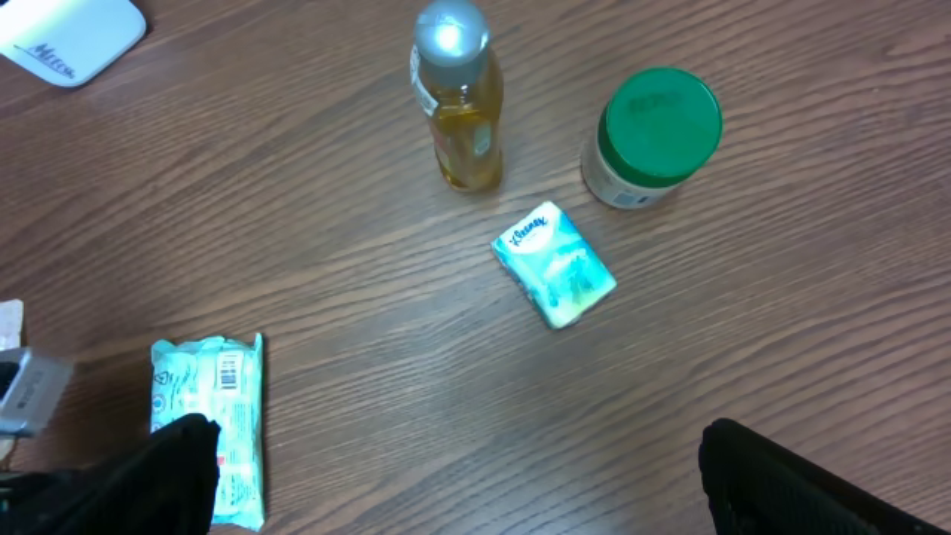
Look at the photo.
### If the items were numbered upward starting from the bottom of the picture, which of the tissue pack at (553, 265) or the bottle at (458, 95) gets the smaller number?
the tissue pack

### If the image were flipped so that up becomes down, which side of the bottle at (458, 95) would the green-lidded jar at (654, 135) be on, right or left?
right

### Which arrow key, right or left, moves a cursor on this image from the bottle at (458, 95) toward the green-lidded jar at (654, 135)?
right

